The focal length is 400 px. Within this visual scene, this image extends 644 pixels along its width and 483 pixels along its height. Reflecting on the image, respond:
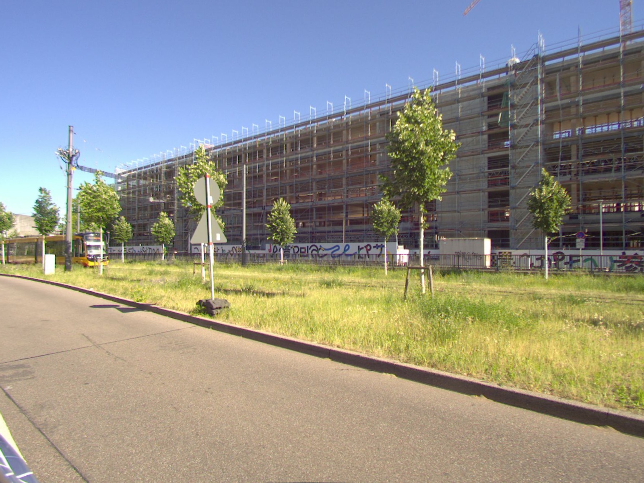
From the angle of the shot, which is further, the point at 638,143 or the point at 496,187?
the point at 496,187

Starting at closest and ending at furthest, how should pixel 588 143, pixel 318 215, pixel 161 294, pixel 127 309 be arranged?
pixel 127 309
pixel 161 294
pixel 588 143
pixel 318 215

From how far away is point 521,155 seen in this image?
138ft

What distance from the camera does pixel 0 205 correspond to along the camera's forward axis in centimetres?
3515

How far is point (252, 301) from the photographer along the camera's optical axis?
34.7 feet

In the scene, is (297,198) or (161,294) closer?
(161,294)

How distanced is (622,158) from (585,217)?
225 inches

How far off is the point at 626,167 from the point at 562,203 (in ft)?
66.8

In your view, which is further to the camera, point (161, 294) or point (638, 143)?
point (638, 143)

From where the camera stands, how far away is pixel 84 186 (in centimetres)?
2291

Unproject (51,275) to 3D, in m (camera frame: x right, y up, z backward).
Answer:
(-14.87, -1.81, -21.69)

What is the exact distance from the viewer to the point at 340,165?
6506cm

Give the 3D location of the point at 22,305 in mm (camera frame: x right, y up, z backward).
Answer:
(-8262, -1707, -10858)

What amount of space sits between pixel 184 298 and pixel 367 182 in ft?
166

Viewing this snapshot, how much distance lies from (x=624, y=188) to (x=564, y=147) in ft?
23.0

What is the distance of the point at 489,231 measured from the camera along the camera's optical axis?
4756cm

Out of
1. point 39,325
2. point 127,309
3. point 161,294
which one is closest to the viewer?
point 39,325

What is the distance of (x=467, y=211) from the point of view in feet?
143

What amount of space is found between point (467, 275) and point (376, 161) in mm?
32334

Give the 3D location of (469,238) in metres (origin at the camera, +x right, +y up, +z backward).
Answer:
(14.15, 0.26, -39.13)

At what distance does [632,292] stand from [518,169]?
94.9ft

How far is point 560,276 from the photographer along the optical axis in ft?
76.4

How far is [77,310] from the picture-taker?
964cm
